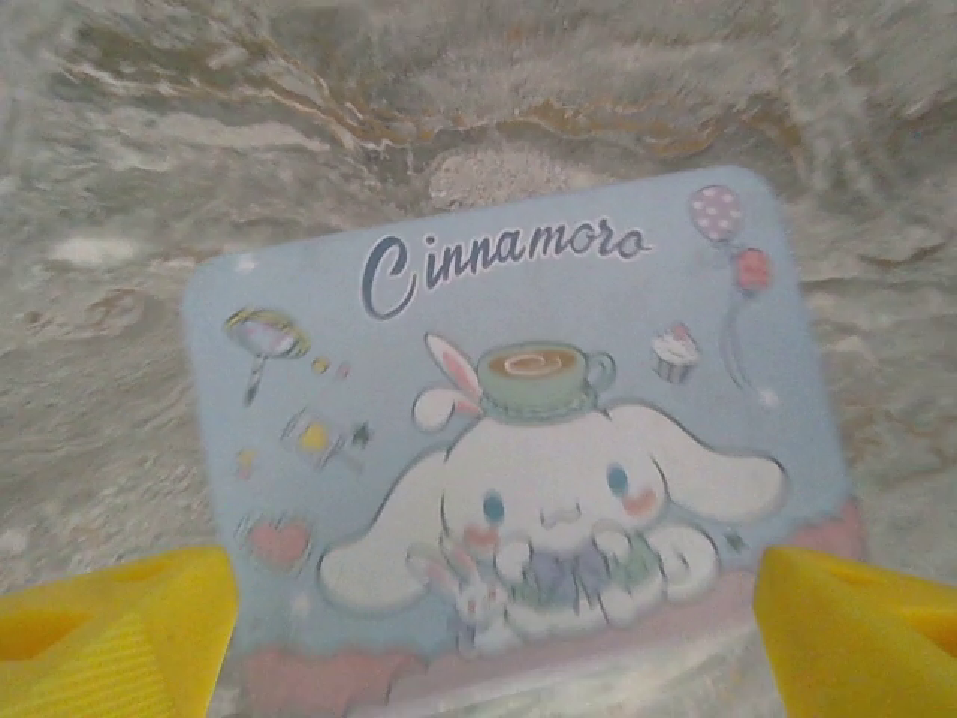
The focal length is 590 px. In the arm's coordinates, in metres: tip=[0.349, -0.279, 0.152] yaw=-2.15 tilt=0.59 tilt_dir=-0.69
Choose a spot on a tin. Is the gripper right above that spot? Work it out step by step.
Tin: at (568, 284)
Going straight down, the gripper lands at: (477, 526)
Offset right in the picture ≈ 0.026 m
Offset up in the picture ≈ 0.066 m
Picture right, in the arm's axes = (cos(yaw), sin(yaw)) = (cos(-2.15), sin(-2.15)) = (-0.547, -0.837)
Picture up, in the arm's axes = (-sin(yaw), cos(yaw)) = (0.837, -0.547)
Move = offset right * picture right + offset up * picture up = 0.026 * (-0.547, -0.837) + 0.066 * (0.837, -0.547) = (0.041, -0.058) m
Target = tip + move = (0.349, -0.279) + (0.041, -0.058) = (0.390, -0.337) m
Length of the move = sqrt(0.041^2 + (-0.058)^2) = 0.071 m
Lined up (within 0.02 m)? 0.071 >= 0.02, so no
